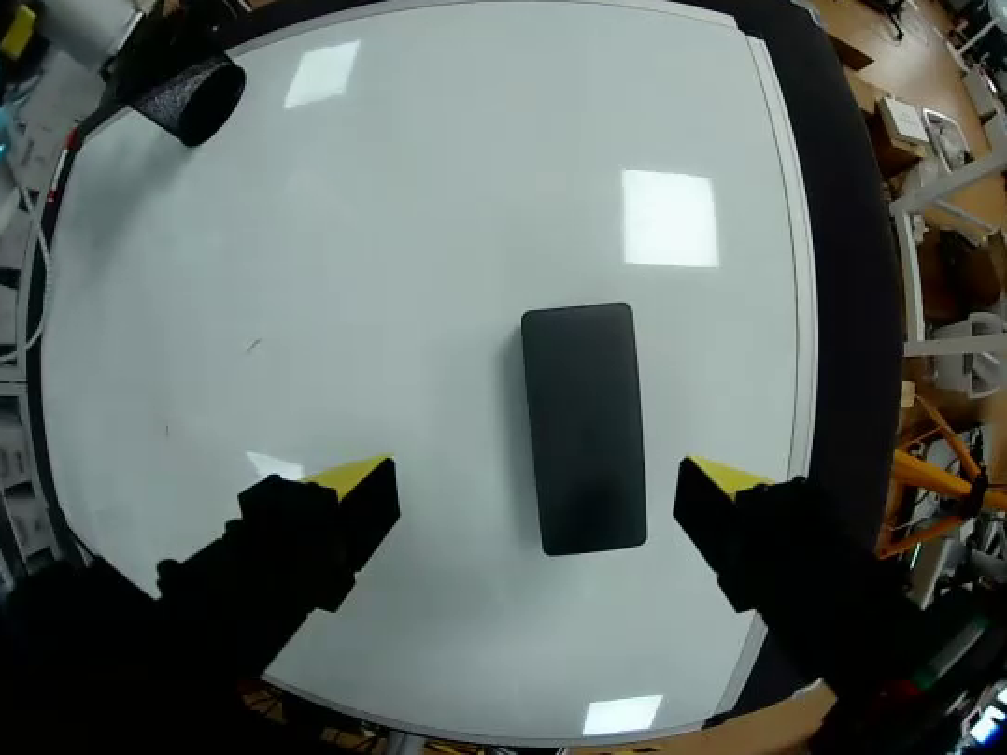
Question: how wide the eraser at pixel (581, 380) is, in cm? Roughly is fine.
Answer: 5 centimeters

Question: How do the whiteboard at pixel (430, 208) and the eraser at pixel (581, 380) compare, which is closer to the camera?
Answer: the eraser

